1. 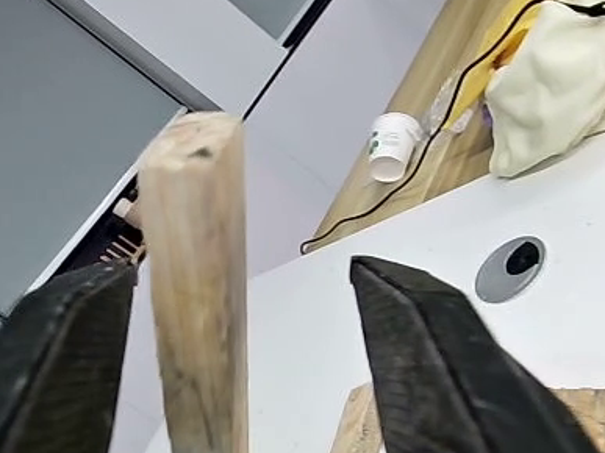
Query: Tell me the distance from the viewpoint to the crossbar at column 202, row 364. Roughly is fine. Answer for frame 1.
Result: 9 centimetres.
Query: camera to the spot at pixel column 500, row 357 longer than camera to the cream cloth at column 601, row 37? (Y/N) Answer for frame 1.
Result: N.
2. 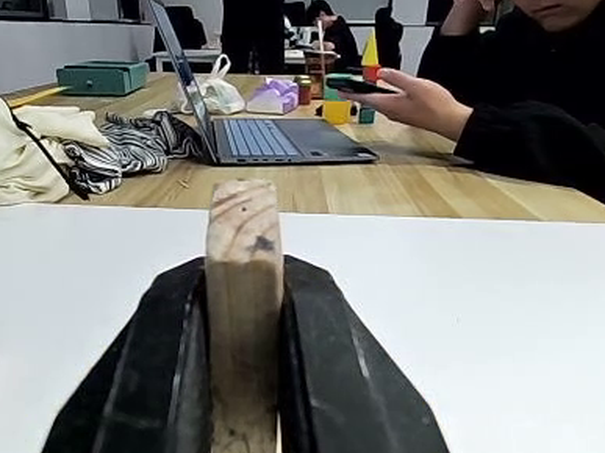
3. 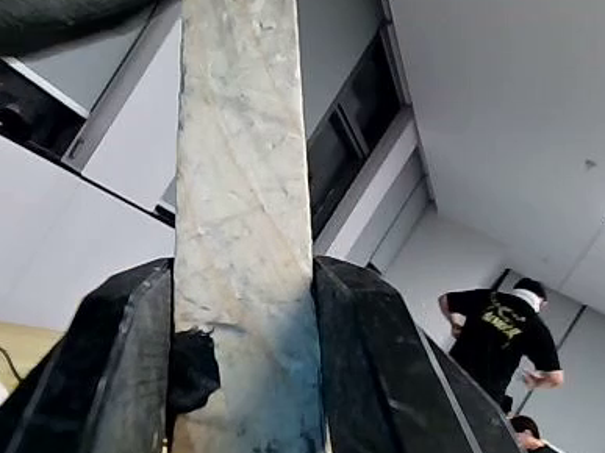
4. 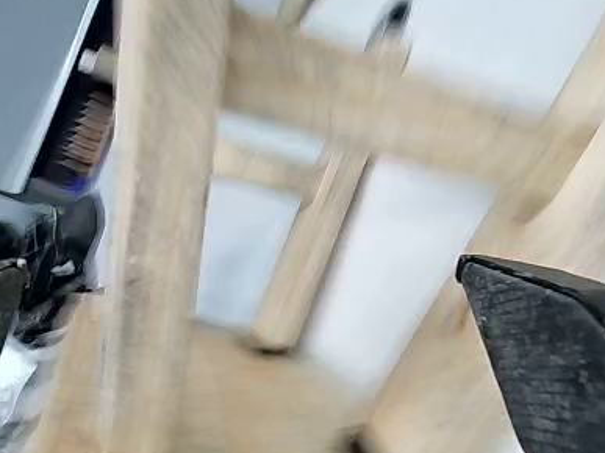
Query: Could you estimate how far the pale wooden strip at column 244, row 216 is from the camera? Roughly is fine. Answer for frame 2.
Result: 8 centimetres.
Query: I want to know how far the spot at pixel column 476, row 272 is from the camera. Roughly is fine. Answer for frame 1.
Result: 41 centimetres.
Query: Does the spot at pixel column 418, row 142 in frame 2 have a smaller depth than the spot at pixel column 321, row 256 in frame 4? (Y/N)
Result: N.
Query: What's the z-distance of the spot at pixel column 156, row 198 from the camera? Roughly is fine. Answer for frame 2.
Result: 46 centimetres.
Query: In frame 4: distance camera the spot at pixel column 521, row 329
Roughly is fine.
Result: 9 centimetres.
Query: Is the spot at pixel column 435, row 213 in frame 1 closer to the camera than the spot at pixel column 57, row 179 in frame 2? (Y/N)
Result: N.
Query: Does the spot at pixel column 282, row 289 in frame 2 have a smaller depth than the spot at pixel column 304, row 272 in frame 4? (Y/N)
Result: Y.
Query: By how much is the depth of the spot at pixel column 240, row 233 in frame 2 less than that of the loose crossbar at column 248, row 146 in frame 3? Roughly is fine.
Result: 3 centimetres.
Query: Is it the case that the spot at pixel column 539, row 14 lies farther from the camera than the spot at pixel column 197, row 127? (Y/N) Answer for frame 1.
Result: Y.
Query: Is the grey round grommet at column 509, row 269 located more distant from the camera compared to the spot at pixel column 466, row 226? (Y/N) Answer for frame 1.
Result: N.
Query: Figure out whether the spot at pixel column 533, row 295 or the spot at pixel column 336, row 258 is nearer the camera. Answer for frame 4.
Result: The spot at pixel column 533, row 295.
